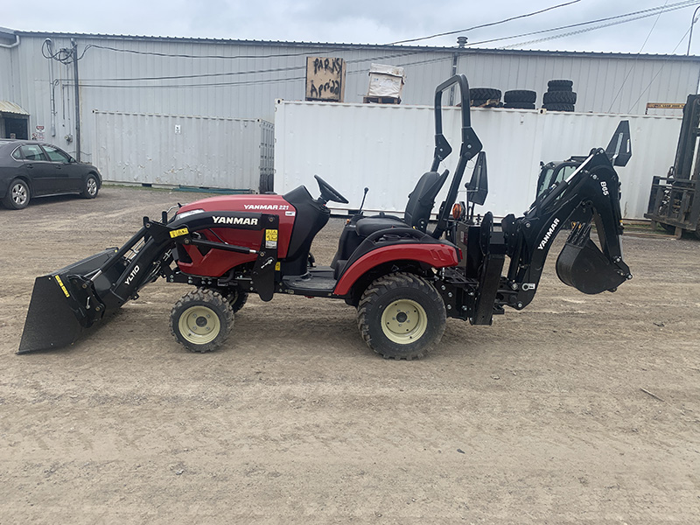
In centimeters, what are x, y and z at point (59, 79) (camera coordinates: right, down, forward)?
(-1113, -702, 2019)

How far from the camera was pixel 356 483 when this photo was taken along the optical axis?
2.68 meters

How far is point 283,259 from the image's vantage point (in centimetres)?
441

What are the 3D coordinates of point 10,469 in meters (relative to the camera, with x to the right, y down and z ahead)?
(-1.73, 1.05, 2.69)

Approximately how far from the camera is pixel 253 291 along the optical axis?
4.38 m

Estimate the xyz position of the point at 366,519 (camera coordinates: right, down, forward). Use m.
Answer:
(0.07, 1.18, 2.42)

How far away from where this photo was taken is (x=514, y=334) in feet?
16.5

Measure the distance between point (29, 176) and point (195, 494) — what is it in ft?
38.4

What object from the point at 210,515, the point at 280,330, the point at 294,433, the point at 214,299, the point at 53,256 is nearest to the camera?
the point at 210,515

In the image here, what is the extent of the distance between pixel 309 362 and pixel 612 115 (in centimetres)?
1217

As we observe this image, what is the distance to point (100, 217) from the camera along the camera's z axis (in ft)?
37.3

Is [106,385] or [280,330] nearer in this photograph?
[106,385]

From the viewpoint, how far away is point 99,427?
122 inches

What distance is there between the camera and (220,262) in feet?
14.0

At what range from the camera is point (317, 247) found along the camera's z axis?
901 centimetres

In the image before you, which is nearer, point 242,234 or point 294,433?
point 294,433

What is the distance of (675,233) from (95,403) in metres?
12.1

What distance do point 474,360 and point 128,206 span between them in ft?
37.1

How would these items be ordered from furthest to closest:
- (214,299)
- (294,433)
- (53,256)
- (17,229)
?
(17,229) → (53,256) → (214,299) → (294,433)

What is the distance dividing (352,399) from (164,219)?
2118 mm

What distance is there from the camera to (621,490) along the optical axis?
2.68 meters

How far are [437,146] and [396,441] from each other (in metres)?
2.91

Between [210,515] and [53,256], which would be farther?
[53,256]
